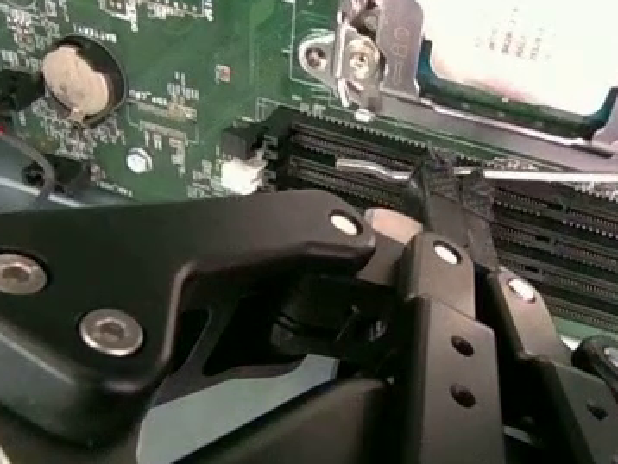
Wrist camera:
From where this photo was taken, how far away is the thin metal lever located at (560,176)? Give it in cm. Leave out the unit.
15.7

From where this photo was taken, how far away is the coin battery located at (78,75)? Give it in cm. Leave out the unit.
19.1

From where this photo was taken, how far away is the metal cover located at (397,9)? Give it in cm. Leave out the unit.
14.5

From where this photo was taken, how far away is the surface at (563,323)? Give it in cm. Leave out the unit.
18.2

From where this photo was taken, how far away is the surface at (560,423)? Give it in cm. Leave out the unit.
8.6

